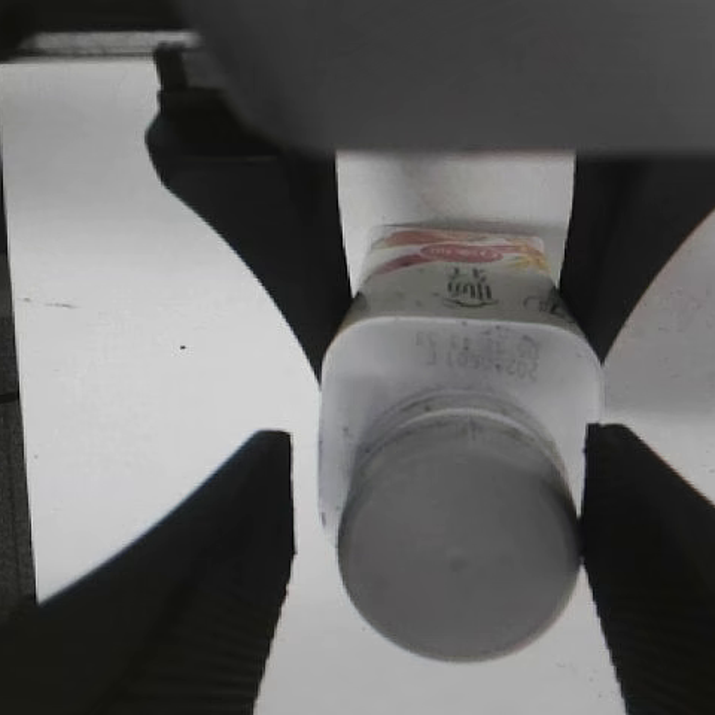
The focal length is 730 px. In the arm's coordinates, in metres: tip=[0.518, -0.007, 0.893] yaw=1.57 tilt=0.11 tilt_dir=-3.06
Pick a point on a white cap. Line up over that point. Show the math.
White cap: pixel (459, 551)
Going straight down, the gripper lands at: (440, 483)
Gap right in the picture ≈ 0.003 m
Gap up in the picture ≈ -0.008 m
Picture right, in the arm's axes = (cos(yaw), sin(yaw)) = (cos(1.57), sin(1.57)) = (0.001, 1.000)
Picture up, in the arm's axes = (-sin(yaw), cos(yaw)) = (-1.000, 0.001)
Move = gap right × picture right + gap up × picture up = 0.003 × (0.001, 1.000) + (-0.008) × (-1.000, 0.001) = (0.008, 0.003) m
Goal = tip + move = (0.518, -0.007) + (0.008, 0.003) = (0.526, -0.004) m
Length of the move = √(0.008² + 0.003²) = 0.009 m
Lined up to begin with (within 0.02 m)? 0.009 < 0.02, so yes
